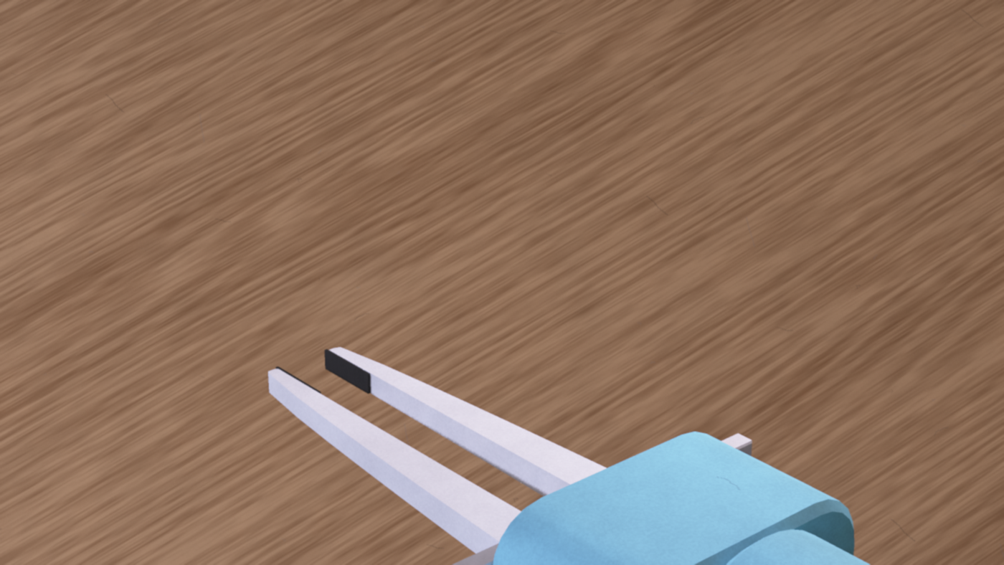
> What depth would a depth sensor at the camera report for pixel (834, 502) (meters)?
Approximately 0.45 m.
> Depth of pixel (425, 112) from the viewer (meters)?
Approximately 1.76 m.
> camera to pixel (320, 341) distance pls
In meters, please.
Approximately 1.67 m.
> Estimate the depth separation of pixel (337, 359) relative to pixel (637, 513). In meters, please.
Approximately 0.12 m.
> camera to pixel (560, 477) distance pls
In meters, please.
Approximately 0.50 m.
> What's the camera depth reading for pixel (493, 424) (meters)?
Approximately 0.53 m.
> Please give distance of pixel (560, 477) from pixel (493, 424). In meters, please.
Approximately 0.03 m.
